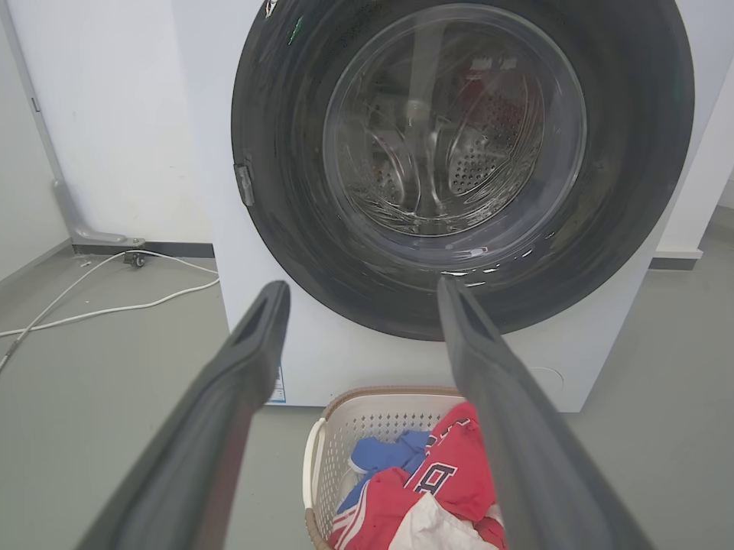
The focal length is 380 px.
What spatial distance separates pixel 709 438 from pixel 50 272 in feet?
5.53

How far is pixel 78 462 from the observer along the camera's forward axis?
2.026 feet

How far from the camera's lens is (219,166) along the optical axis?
45.3 cm

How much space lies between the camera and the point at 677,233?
1.11 meters

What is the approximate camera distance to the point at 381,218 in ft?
1.75

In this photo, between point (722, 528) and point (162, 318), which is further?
point (162, 318)

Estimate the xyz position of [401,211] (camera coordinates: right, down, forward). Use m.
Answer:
(0.048, -0.090, 0.532)

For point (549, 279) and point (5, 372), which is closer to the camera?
point (549, 279)

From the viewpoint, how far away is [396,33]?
1.253 feet

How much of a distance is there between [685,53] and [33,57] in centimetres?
134.3

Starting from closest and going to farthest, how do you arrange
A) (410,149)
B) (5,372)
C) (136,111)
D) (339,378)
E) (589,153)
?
1. (589,153)
2. (410,149)
3. (339,378)
4. (5,372)
5. (136,111)

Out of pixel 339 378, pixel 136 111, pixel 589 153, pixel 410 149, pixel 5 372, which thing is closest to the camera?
pixel 589 153

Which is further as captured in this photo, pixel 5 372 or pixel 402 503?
pixel 5 372

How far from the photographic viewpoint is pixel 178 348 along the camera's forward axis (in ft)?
2.81

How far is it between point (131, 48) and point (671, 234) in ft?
5.28

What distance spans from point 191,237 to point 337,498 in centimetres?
93.8

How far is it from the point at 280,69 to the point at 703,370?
1036 millimetres

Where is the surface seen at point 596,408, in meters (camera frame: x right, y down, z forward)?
(0.448, 0.262, 0.712)

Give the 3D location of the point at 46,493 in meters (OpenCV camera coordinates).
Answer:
(-0.495, 0.339, 0.572)

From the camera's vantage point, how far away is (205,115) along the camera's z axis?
426mm

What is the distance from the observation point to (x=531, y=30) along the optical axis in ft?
1.18

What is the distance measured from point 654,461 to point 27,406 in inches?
45.40

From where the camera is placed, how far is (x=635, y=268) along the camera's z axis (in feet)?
1.66
